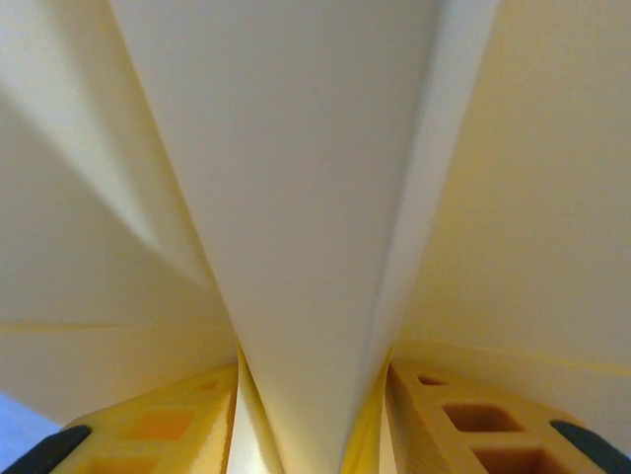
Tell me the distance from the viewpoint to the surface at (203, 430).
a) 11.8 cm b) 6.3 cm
b
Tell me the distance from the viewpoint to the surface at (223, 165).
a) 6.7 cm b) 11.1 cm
a
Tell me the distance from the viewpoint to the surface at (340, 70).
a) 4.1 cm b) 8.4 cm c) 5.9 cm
c
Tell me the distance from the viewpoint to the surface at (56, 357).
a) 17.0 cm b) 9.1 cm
b
